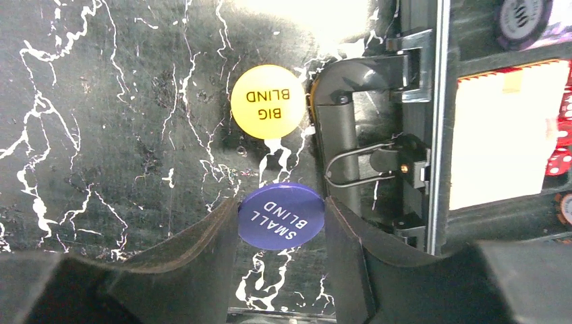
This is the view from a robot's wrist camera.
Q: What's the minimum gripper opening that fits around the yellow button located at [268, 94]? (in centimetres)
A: 5
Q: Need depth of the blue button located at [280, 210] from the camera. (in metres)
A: 0.15
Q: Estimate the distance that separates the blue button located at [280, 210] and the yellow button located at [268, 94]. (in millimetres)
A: 81
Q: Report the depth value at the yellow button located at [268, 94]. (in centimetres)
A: 19
